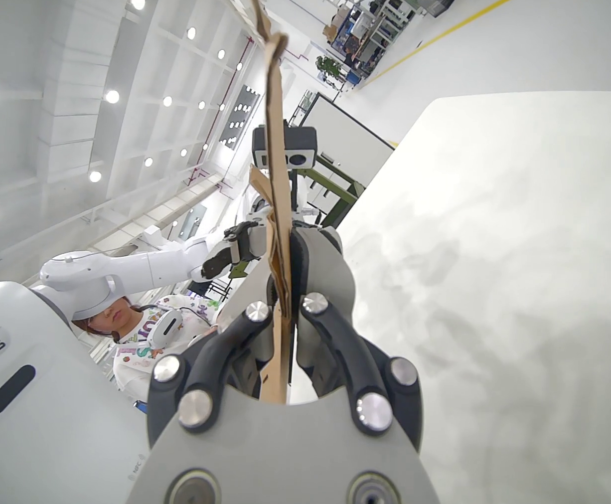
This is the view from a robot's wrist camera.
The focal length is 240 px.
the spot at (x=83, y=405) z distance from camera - 338 millimeters
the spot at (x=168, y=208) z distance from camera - 5876 millimeters
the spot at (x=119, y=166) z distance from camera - 4558 millimeters
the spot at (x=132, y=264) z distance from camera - 518 millimeters
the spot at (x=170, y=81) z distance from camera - 4309 millimeters
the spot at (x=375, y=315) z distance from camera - 354 millimeters
